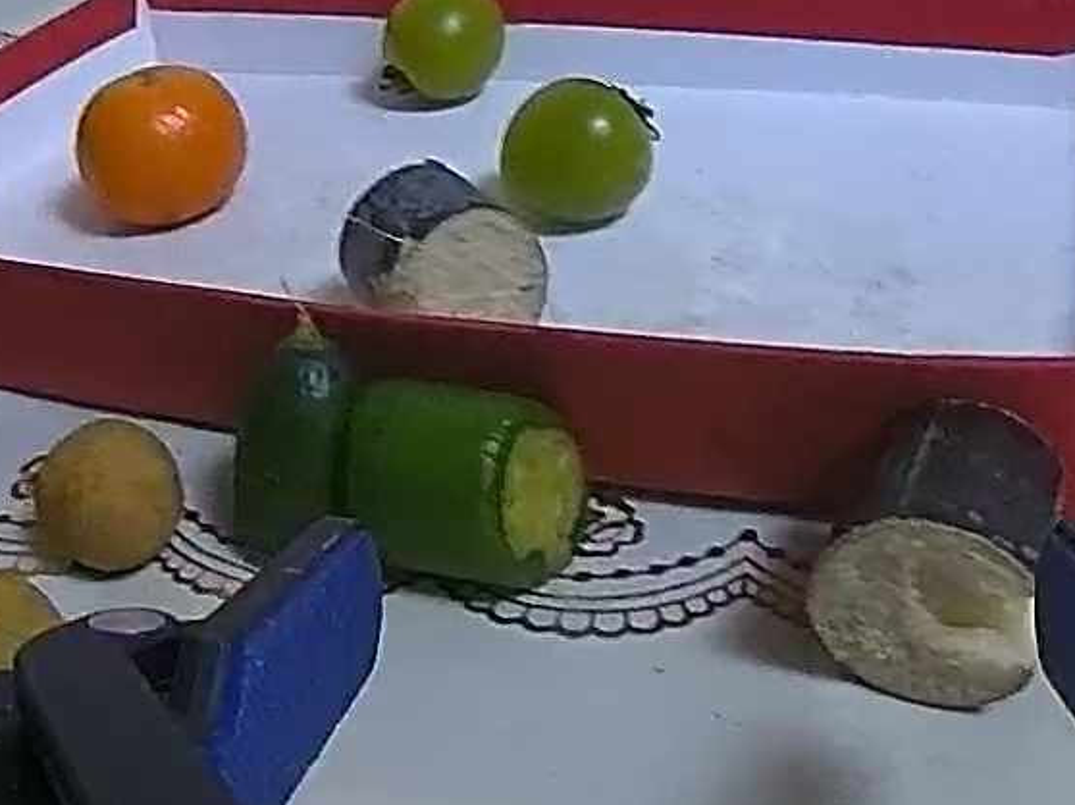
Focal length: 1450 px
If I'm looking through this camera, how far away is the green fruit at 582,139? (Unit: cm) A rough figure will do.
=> 33 cm.
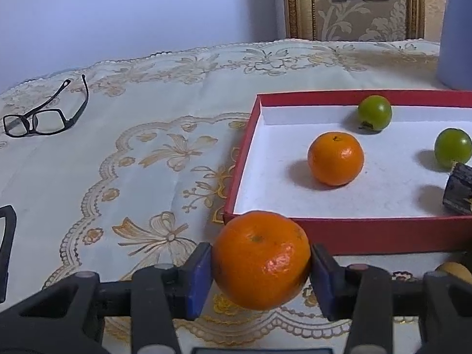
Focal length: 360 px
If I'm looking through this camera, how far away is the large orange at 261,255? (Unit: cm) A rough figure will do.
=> 13 cm.
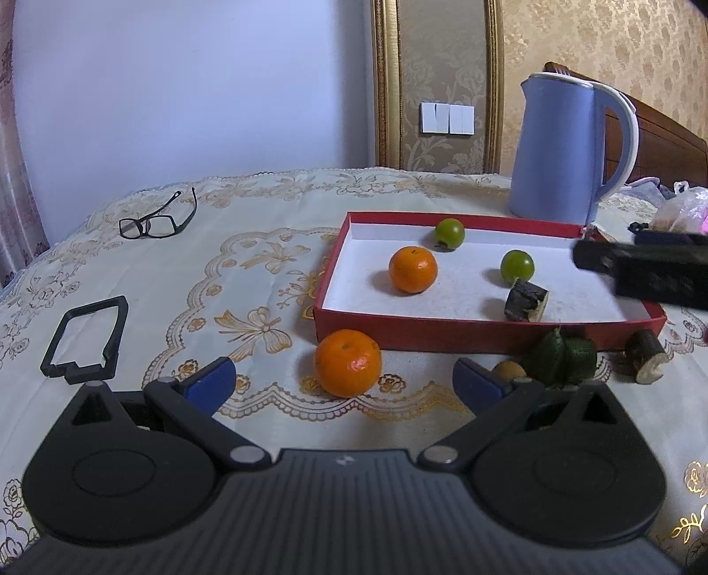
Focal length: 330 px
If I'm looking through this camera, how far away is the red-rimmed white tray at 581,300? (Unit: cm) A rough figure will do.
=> 27 cm.
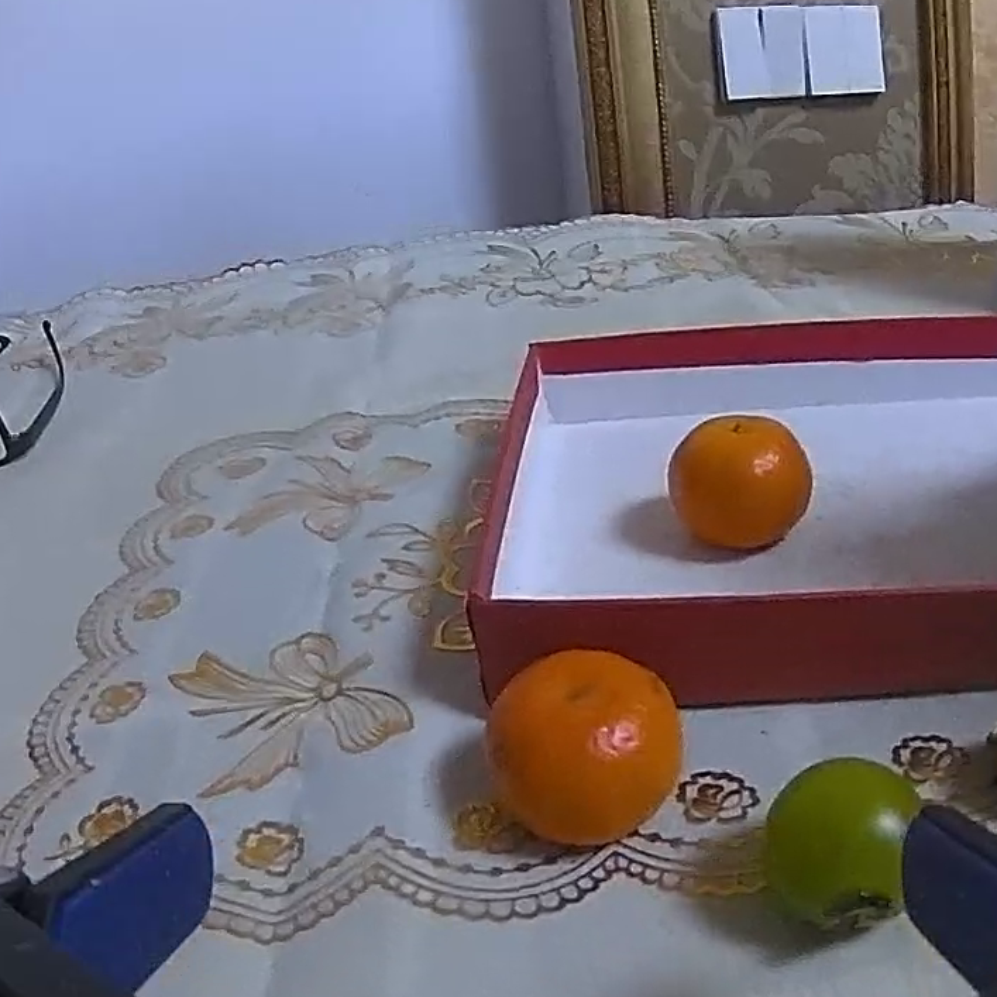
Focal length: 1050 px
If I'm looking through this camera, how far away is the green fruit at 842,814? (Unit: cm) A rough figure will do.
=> 19 cm.
